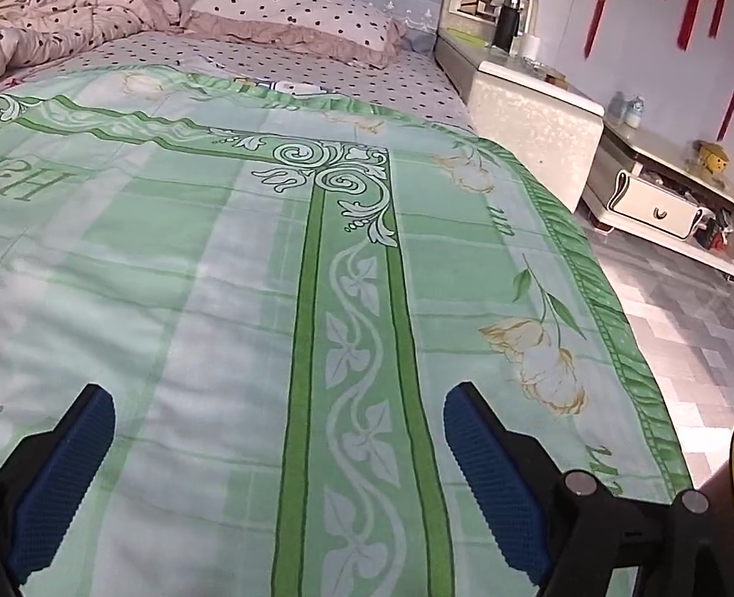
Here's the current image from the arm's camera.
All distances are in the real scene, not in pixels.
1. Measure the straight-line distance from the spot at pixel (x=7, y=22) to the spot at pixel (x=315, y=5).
approximately 1.09 meters
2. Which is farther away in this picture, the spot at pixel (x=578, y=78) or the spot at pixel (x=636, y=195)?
the spot at pixel (x=578, y=78)
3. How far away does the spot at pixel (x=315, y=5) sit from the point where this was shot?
approximately 1.40 meters
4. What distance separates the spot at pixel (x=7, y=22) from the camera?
approximately 0.93 meters
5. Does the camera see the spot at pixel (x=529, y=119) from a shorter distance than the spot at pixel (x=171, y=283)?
no
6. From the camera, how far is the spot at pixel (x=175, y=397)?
approximately 0.28 meters
